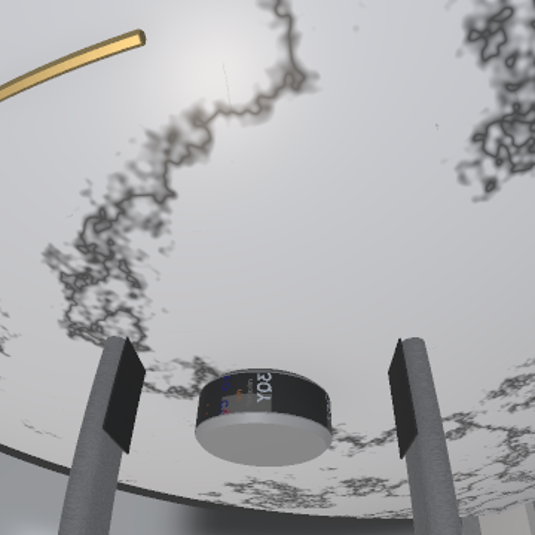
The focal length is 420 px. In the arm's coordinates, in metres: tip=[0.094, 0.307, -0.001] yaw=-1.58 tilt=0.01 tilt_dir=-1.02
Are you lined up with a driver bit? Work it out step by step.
Driver bit: at (58, 69)
Spot straight below the gripper: (270, 218)
Gap right in the picture ≈ -0.067 m
Gap up in the picture ≈ 0.069 m
Picture right, in the arm's axes = (cos(yaw), sin(yaw)) = (cos(-1.58), sin(-1.58)) = (-0.009, -1.000)
Picture up, in the arm's axes = (-sin(yaw), cos(yaw)) = (1.000, -0.009)
Move = gap right · picture right + gap up · picture up = -0.067 · (-0.009, -1.000) + 0.069 · (1.000, -0.009) = (0.070, 0.066) m
Target = tip + move = (0.094, 0.307) + (0.070, 0.066) = (0.164, 0.373) m
Length of the move = √(0.070² + 0.066²) = 0.096 m
Lined up (within 0.02 m)? 0.096 ≥ 0.02, so no
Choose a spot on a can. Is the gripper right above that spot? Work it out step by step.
Can: at (263, 418)
Spot straight below the gripper: (270, 218)
Gap right in the picture ≈ -0.008 m
Gap up in the picture ≈ -0.106 m
Picture right, in the arm's axes = (cos(yaw), sin(yaw)) = (cos(-1.58), sin(-1.58)) = (-0.009, -1.000)
Picture up, in the arm's axes = (-sin(yaw), cos(yaw)) = (1.000, -0.009)
Move = gap right · picture right + gap up · picture up = -0.008 · (-0.009, -1.000) + (-0.106) · (1.000, -0.009) = (-0.106, 0.009) m
Target = tip + move = (0.094, 0.307) + (-0.106, 0.009) = (-0.012, 0.316) m
Length of the move = √((-0.106)² + 0.009²) = 0.106 m
Lined up (within 0.02 m)? 0.106 ≥ 0.02, so no
